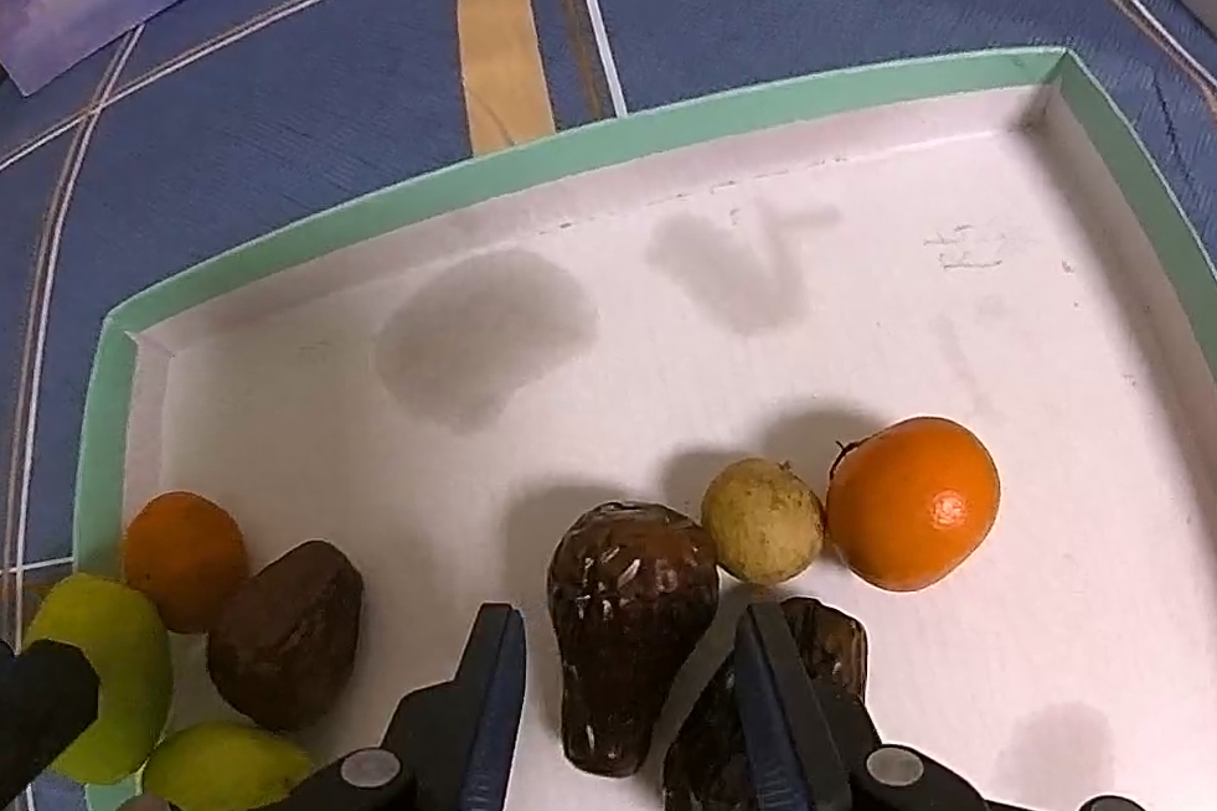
### what depth is the dark wrinkled fruit at (x=629, y=588) at
(A) 8.3 inches
(B) 5.2 inches
(B)

### what depth is the orange at (x=912, y=499) at
(A) 5.1 inches
(B) 10.9 inches
(A)

### what depth is the green fruit at (x=99, y=616) at
(A) 11.5 inches
(B) 5.3 inches
(B)

